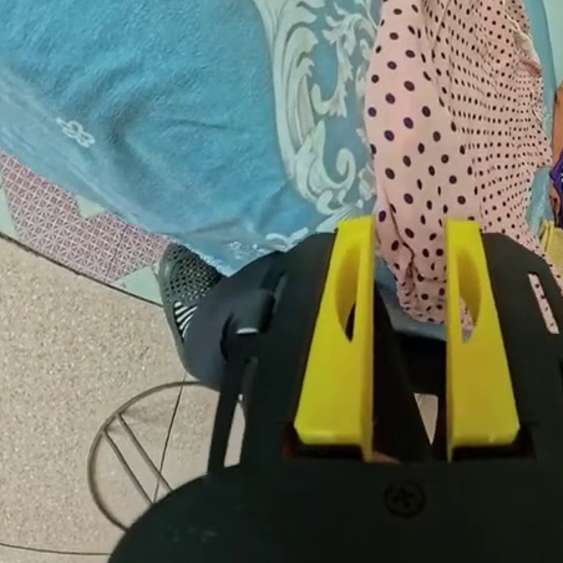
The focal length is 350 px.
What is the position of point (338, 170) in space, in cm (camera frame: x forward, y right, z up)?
(23.2, 3.7, 7.7)

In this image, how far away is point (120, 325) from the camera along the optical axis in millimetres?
816

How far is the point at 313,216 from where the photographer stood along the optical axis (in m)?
0.247

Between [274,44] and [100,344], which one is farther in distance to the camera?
[100,344]

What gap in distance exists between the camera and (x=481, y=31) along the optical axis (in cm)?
38.5

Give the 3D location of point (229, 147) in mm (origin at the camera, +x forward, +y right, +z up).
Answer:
(197, -33, 75)

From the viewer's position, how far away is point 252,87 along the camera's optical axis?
0.178 metres

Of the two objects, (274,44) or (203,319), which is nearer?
(274,44)

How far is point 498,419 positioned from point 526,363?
16 millimetres

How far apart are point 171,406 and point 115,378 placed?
17.9 cm

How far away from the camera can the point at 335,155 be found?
0.744ft

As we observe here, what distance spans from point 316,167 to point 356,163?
0.042 m

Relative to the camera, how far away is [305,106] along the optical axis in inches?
7.94

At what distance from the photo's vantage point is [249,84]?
176 millimetres

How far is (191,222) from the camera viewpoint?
11.13 inches

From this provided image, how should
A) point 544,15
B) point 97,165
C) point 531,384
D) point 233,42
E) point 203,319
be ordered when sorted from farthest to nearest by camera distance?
point 544,15, point 203,319, point 97,165, point 233,42, point 531,384

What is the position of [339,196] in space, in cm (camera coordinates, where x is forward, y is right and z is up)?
(24.2, 4.0, 6.1)

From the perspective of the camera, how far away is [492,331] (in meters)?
0.071

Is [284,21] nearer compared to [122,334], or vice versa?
[284,21]

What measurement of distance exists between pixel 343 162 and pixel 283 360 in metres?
0.186

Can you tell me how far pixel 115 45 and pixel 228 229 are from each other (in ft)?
0.518

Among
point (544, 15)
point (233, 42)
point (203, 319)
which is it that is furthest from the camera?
point (544, 15)

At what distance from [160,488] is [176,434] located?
0.170m
